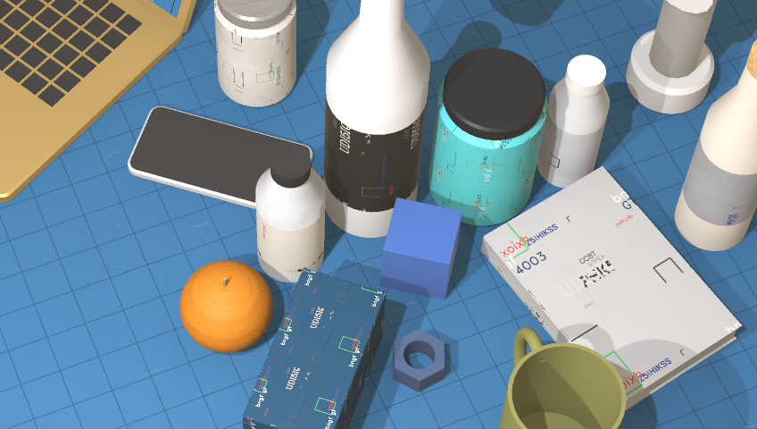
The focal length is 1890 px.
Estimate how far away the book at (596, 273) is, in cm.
150.2
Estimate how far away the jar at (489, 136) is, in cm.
145.3
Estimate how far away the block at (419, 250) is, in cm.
155.0
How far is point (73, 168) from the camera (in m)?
1.549
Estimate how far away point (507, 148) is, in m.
1.434
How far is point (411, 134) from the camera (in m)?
1.416
